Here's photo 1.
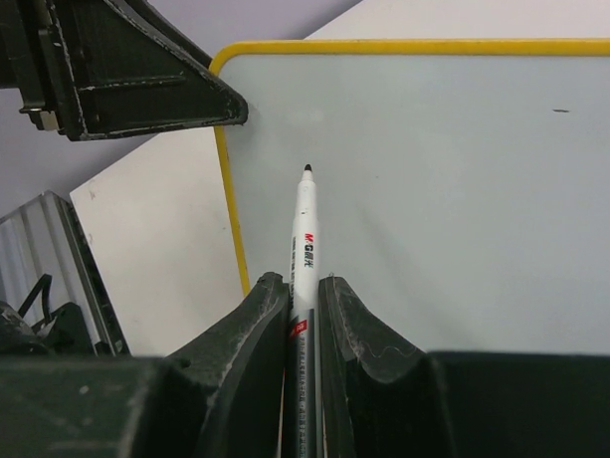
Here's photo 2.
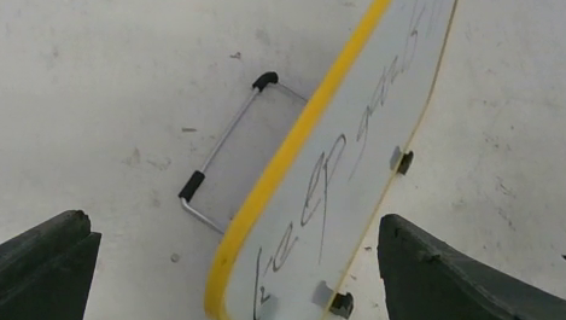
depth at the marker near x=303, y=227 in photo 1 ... 6.1 in
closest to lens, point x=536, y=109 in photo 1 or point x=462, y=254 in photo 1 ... Point x=536, y=109 in photo 1
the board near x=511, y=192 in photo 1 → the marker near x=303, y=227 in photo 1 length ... 4.3 in
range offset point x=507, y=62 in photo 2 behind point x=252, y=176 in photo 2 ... 8.2 in
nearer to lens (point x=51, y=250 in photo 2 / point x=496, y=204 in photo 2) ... Point x=51, y=250 in photo 2
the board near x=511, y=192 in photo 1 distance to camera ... 7.9 in
